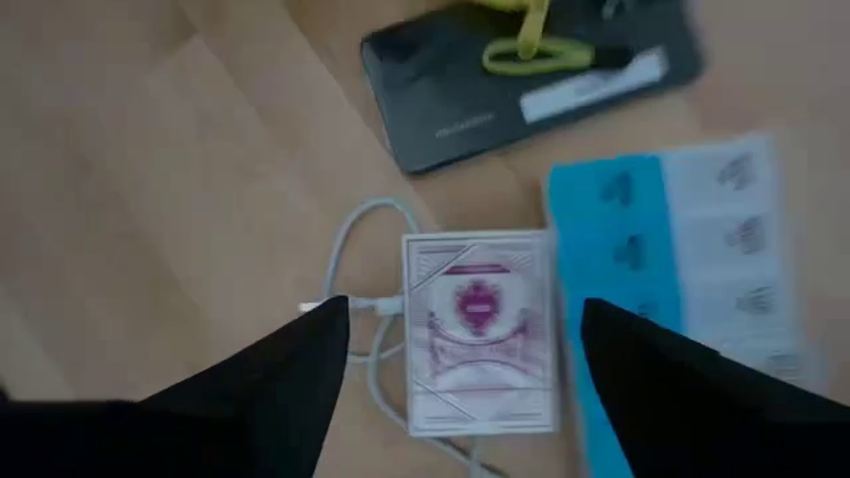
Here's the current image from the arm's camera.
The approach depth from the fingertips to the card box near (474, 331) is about 6.9 cm.
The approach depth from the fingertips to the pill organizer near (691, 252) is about 9.2 cm.
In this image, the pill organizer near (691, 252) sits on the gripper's right.
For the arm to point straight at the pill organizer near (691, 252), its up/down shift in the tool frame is 2.1 cm down.
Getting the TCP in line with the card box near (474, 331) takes 1.0 cm to the right and 4.9 cm down.
